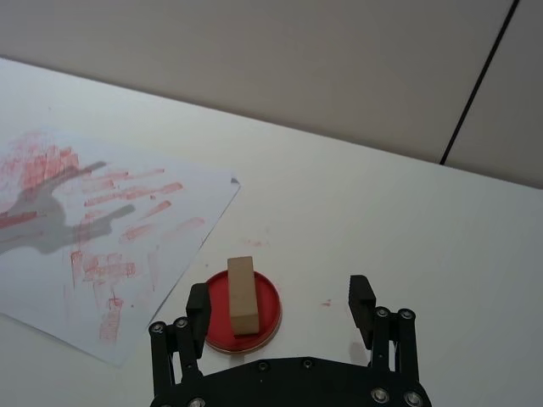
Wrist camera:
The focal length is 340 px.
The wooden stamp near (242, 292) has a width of 1.8 centimetres.
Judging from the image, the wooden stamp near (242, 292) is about 5.4 centimetres long.
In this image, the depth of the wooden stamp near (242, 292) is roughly 22.5 centimetres.
